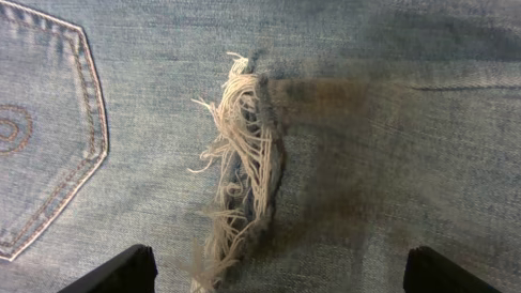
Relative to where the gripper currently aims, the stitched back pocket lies 12.1 centimetres to the left and 0.2 centimetres up.
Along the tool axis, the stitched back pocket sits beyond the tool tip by 7.5 centimetres.
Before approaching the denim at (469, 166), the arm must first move 6.9 centimetres to the right and 0.9 centimetres up.
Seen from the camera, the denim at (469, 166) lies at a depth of 12.6 centimetres.
